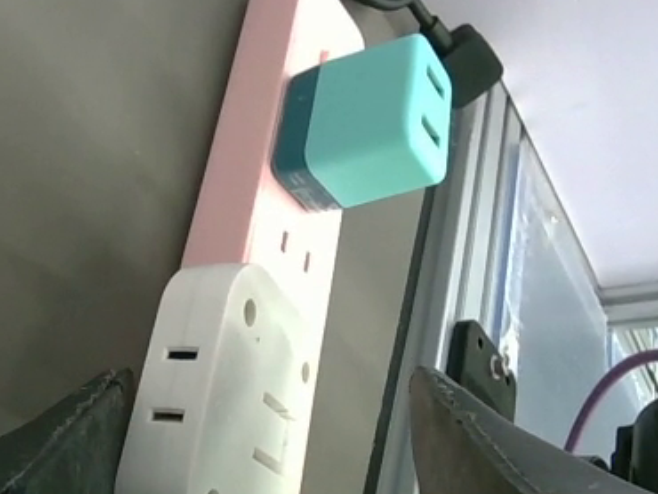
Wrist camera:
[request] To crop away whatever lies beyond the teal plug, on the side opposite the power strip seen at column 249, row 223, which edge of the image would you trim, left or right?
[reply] Right
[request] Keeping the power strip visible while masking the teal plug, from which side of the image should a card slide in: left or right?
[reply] Right
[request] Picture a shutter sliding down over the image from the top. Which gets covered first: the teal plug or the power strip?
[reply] The teal plug
